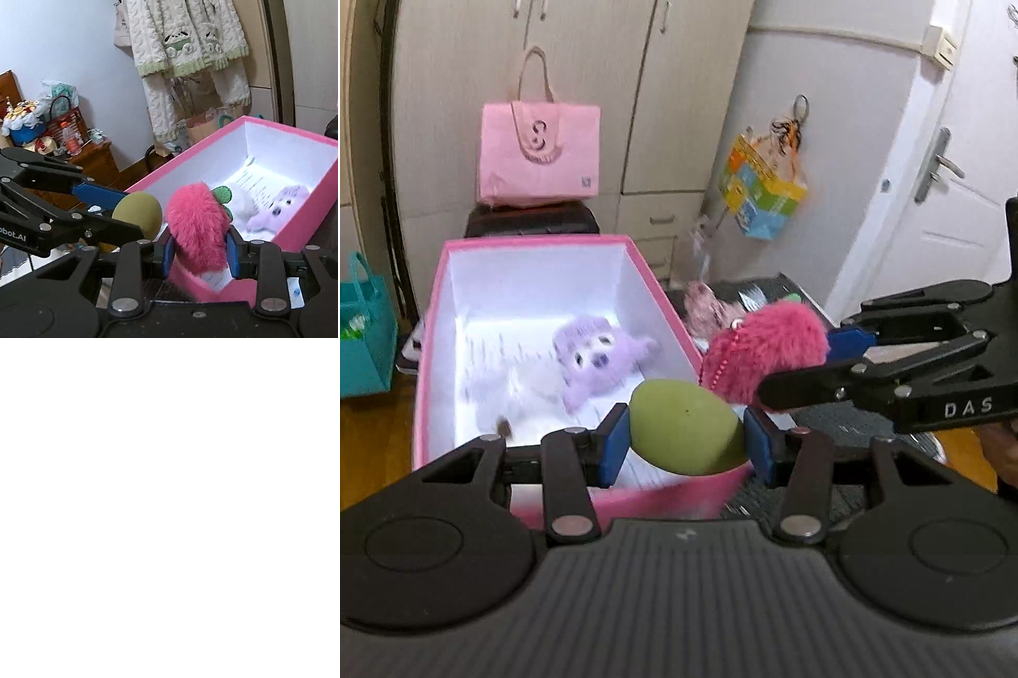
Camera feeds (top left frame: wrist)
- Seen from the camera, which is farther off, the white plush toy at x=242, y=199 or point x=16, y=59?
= point x=16, y=59
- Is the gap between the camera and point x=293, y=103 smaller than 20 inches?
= No.
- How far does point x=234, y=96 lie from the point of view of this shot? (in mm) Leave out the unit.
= 1300
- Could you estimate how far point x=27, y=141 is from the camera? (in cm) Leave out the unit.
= 115.1
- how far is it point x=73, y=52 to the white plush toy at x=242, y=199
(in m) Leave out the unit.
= 1.396
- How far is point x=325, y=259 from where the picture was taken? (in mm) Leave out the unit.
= 73
